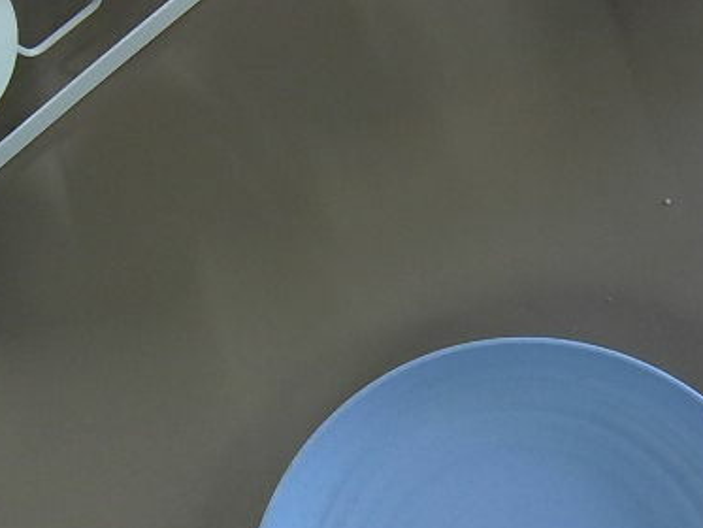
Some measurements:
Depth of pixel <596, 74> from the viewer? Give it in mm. 383 millimeters
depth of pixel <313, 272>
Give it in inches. 15.4 inches
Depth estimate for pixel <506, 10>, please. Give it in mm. 393 millimeters
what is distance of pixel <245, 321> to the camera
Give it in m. 0.393 meters
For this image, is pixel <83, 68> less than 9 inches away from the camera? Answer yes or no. no
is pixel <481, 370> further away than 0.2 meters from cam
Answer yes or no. yes
